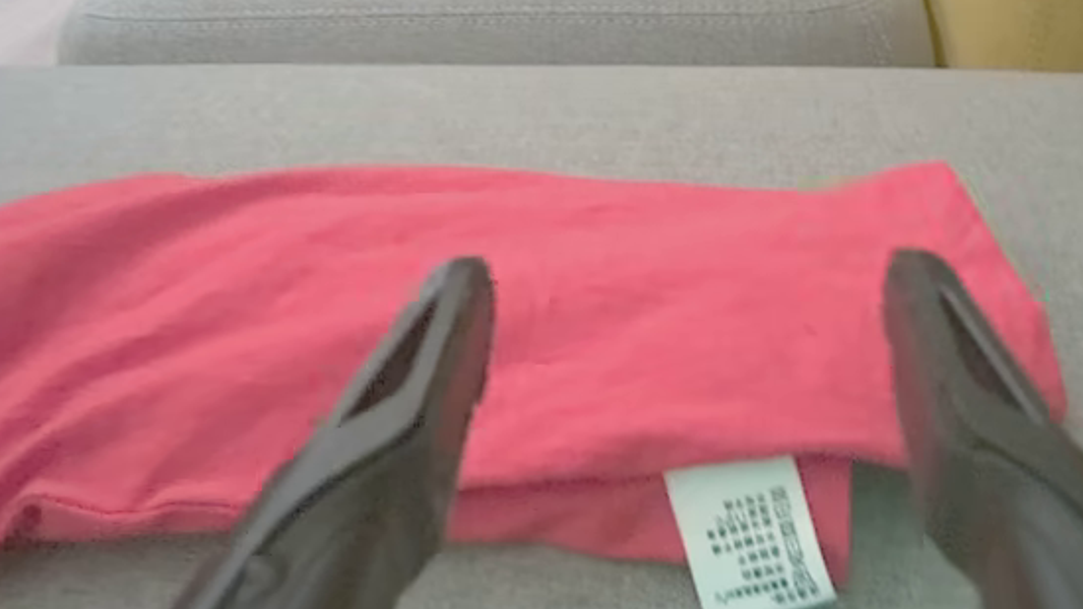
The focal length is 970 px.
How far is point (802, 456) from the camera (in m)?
0.189
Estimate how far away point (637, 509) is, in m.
0.192
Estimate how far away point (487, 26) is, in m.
0.565
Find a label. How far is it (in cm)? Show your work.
Pixel: (753, 541)
Endpoints: (687, 556), (812, 520)
Apparent size = √((812 - 687)² + (556 - 520)²) = 130 px
Actual size ≈ 2.5 cm
Distance from the camera = focal length · actual size / apparent size = 970 · 2.5 / 130 = 18.7 cm
